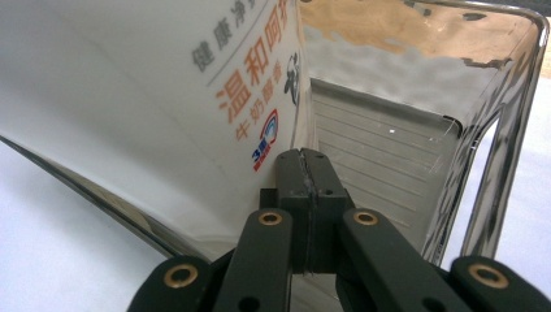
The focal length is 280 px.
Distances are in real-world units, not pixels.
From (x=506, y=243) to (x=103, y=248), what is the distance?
23.2 cm

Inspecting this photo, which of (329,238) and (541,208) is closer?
(329,238)

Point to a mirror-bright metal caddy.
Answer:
(499, 150)

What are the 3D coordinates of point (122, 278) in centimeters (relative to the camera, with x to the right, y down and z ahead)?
(-9.2, 7.4, 16.9)

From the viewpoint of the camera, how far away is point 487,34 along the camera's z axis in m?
0.132

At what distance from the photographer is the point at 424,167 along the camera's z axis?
0.169m

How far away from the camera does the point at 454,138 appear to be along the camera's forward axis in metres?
0.173

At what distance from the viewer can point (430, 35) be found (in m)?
0.146

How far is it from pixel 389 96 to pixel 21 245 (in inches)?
10.76

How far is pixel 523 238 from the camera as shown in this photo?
0.467 feet

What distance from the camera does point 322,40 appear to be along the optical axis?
0.603 feet

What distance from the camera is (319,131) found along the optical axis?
0.194m

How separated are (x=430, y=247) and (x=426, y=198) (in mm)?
29

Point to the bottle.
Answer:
[150,98]

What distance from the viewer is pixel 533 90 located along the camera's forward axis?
99mm

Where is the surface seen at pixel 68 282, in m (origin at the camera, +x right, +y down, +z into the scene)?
(-0.129, 0.079, 0.175)

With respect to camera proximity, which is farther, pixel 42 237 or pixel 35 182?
pixel 35 182

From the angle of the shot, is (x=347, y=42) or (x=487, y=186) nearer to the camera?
(x=487, y=186)

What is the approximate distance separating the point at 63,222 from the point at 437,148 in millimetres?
255
